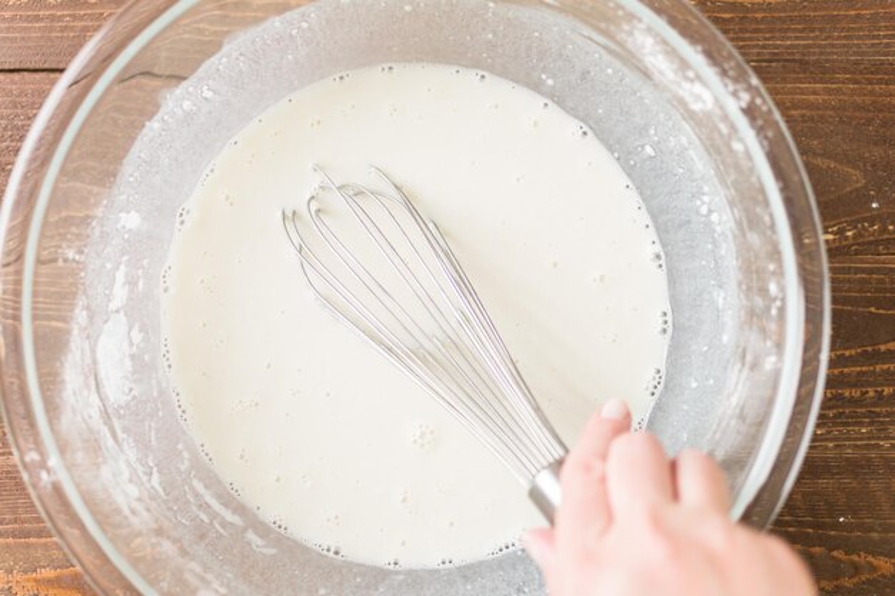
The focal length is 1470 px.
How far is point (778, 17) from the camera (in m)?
0.521
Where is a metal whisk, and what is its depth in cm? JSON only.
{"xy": [423, 318], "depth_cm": 52.4}
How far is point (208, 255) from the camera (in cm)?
53.1
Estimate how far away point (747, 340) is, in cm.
50.6
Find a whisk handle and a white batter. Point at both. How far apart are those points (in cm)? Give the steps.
Whisk handle: at (546, 490), depth ≈ 43.1 cm
White batter: at (339, 386), depth ≈ 52.4 cm
Difference in the image plane ≈ 7.2 cm
Depth difference = 52.4 - 43.1 = 9.3 cm
Distance = √(difference in the image plane² + depth difference²) = √(7.2² + 9.3²) = 11.8 cm
